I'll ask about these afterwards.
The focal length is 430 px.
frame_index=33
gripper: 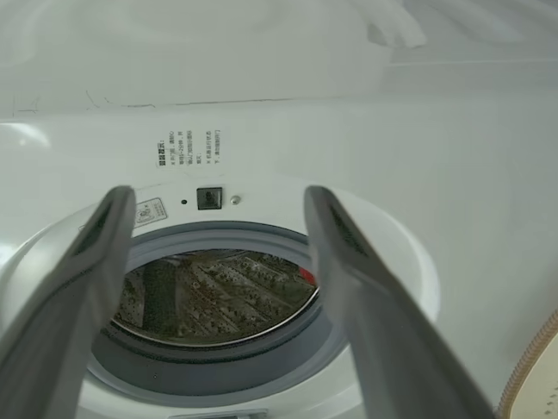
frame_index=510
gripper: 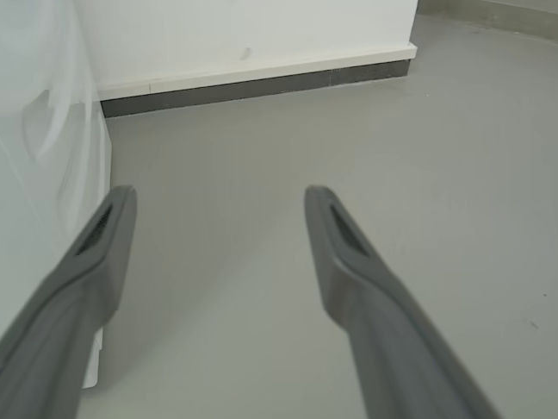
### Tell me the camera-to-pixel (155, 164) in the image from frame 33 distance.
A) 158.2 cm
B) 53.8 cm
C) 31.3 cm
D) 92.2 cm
C

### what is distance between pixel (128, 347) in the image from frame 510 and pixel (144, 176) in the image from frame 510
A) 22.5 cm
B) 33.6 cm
B

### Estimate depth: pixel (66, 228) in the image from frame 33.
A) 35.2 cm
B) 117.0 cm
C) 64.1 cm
A

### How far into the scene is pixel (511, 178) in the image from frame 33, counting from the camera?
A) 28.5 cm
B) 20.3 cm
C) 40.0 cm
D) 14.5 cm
C

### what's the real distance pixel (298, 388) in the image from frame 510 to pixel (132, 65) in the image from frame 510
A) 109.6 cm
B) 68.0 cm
B

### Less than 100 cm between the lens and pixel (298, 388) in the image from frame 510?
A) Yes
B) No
A

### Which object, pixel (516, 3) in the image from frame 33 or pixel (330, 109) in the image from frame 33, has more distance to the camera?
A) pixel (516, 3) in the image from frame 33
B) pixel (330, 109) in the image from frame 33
A

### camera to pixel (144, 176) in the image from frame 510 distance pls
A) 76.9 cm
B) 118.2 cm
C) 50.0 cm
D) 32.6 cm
A

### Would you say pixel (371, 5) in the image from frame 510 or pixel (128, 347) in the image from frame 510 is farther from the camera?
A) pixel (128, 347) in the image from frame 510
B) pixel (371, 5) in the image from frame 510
B

